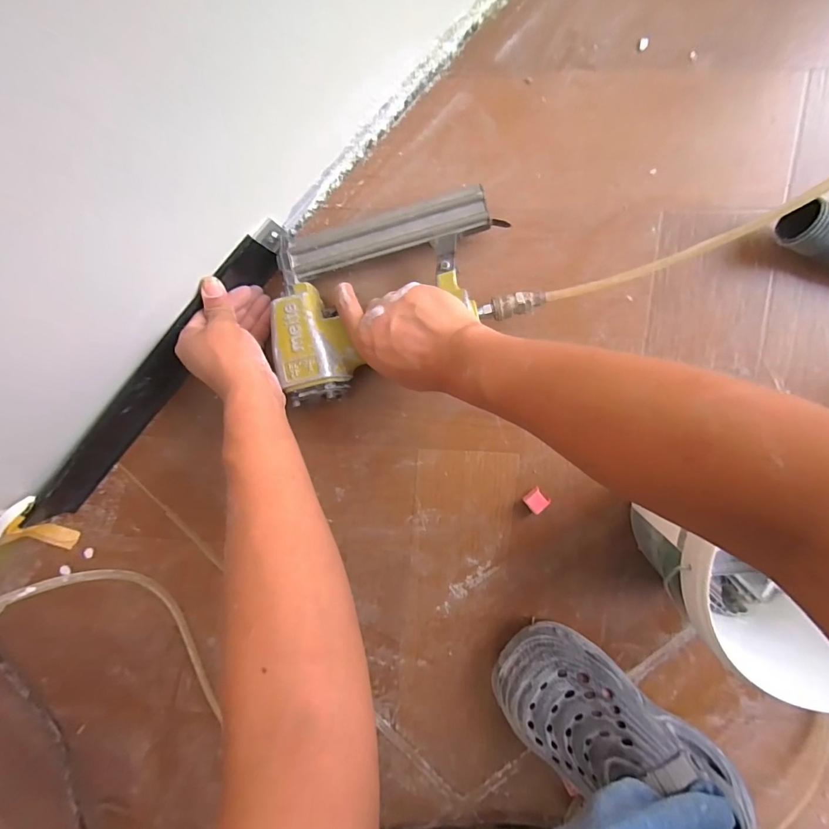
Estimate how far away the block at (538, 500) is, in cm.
45.4
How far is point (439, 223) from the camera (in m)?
0.38
